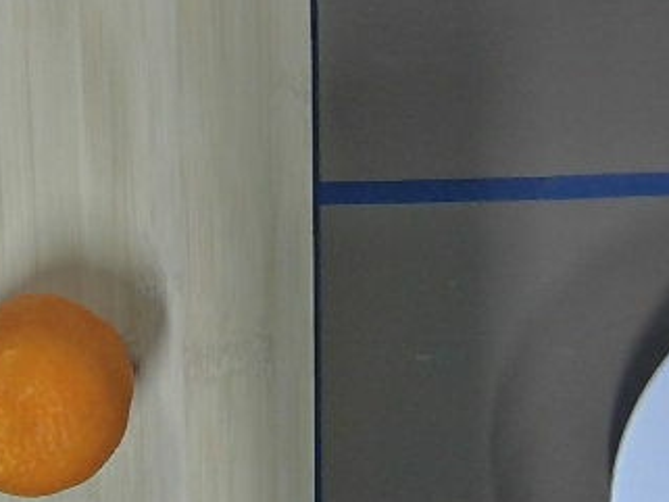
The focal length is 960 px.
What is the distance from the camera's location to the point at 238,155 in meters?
0.384

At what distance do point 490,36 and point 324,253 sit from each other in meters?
0.112

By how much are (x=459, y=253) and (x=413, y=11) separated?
0.338 feet

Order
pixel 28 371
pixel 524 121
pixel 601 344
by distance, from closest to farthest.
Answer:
1. pixel 28 371
2. pixel 524 121
3. pixel 601 344

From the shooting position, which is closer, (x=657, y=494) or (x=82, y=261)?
(x=82, y=261)

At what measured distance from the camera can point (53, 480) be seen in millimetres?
344

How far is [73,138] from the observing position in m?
0.376

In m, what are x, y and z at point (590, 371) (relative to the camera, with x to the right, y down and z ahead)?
(0.110, 0.052, 0.434)

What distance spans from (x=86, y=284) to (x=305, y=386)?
10.1 cm

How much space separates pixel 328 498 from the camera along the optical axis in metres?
0.435

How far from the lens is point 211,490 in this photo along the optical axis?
0.415 m

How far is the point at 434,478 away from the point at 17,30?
261mm

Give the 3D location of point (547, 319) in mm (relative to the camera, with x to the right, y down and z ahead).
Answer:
(91, 29, 426)

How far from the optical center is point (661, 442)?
0.410 m

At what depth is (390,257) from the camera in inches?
16.25

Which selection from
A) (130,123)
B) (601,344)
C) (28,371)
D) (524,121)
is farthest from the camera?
(601,344)

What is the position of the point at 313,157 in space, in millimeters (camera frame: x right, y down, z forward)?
(-9, -39, 400)

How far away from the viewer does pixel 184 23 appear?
14.59 inches

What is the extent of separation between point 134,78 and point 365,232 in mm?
116

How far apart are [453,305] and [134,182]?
0.477 ft

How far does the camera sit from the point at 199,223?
38.8cm

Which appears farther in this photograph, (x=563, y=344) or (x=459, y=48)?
(x=563, y=344)

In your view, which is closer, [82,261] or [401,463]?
[82,261]
